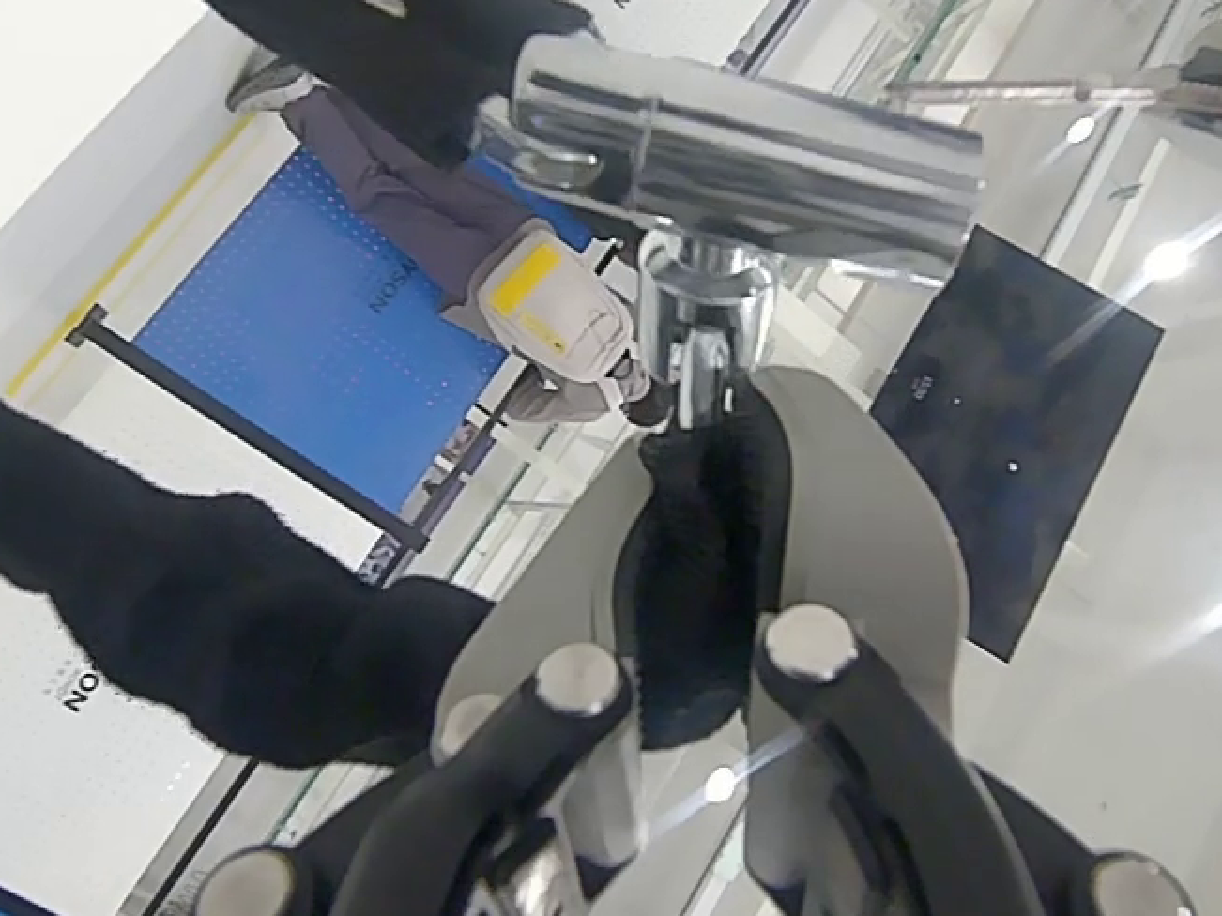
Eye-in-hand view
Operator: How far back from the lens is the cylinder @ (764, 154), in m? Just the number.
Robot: 0.093
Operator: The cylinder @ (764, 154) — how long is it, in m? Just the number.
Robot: 0.050
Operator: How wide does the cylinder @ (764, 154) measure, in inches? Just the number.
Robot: 0.6
